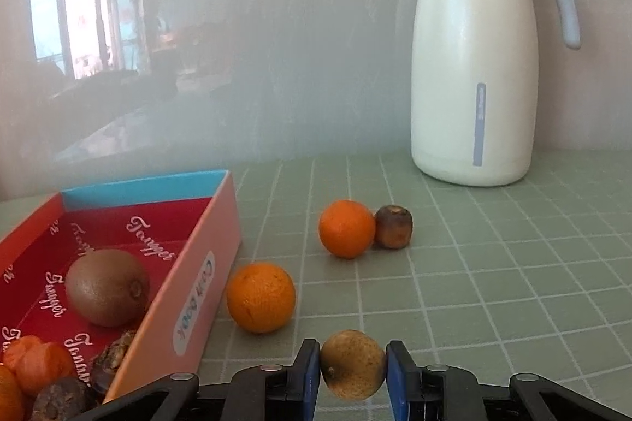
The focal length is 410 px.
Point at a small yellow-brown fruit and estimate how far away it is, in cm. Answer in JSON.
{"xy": [352, 359], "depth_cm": 13.2}
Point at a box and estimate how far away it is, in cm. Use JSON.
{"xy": [179, 223], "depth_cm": 30.0}
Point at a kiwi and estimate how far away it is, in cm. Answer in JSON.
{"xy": [106, 283], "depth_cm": 20.3}
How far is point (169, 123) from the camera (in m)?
0.458
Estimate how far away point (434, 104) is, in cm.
34.9
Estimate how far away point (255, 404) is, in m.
0.082
